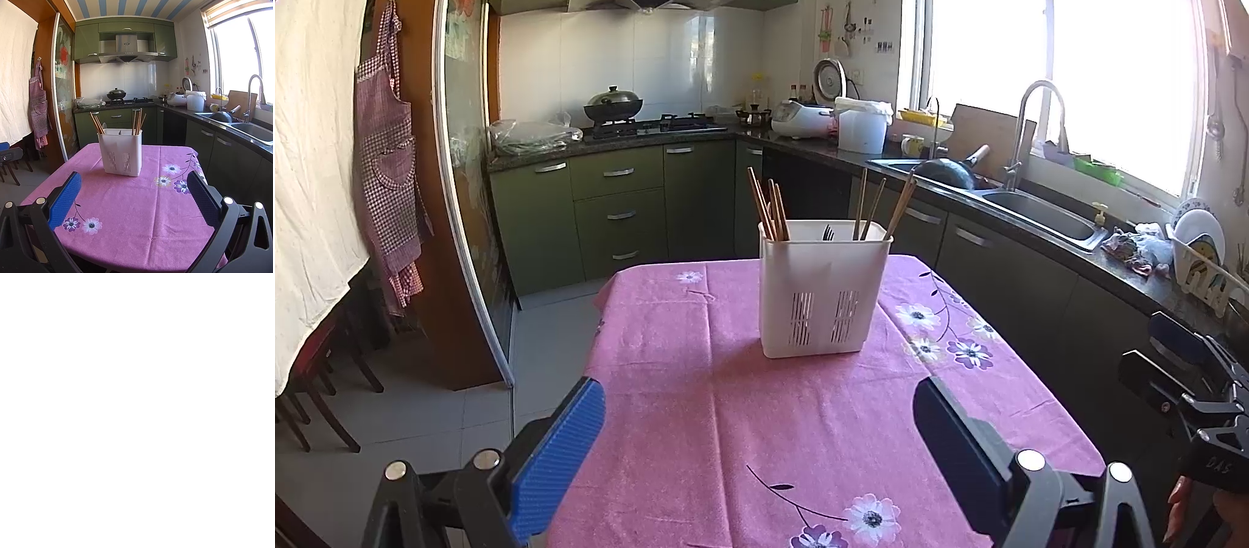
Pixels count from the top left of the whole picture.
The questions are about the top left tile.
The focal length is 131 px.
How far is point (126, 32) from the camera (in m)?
1.65
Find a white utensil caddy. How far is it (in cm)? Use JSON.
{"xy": [122, 151], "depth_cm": 42.0}
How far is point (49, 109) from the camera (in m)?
1.23
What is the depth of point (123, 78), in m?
2.24
